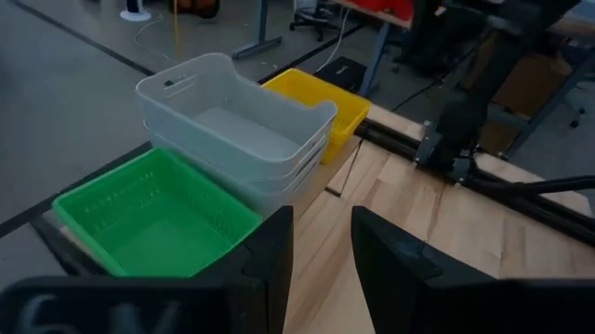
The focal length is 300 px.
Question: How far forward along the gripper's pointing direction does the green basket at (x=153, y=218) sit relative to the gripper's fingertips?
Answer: about 7.8 inches

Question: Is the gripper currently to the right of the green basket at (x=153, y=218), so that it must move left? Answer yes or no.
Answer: yes

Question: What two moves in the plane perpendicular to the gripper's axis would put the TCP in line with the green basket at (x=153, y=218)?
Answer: left: 6.8 inches, down: 4.3 inches

